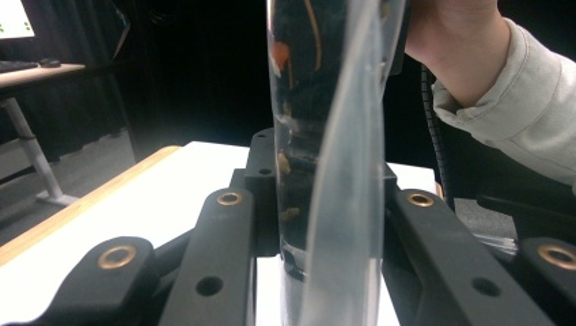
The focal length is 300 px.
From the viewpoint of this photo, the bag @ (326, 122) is 0.07 meters away.
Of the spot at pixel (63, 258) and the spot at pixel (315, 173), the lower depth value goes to the spot at pixel (315, 173).
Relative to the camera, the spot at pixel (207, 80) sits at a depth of 1.31 meters.
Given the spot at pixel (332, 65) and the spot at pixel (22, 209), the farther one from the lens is the spot at pixel (22, 209).
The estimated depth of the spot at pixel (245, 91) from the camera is 1.26 meters.
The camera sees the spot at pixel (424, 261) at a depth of 0.06 meters.
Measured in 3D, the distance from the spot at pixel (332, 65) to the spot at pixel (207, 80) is 1.35 meters.
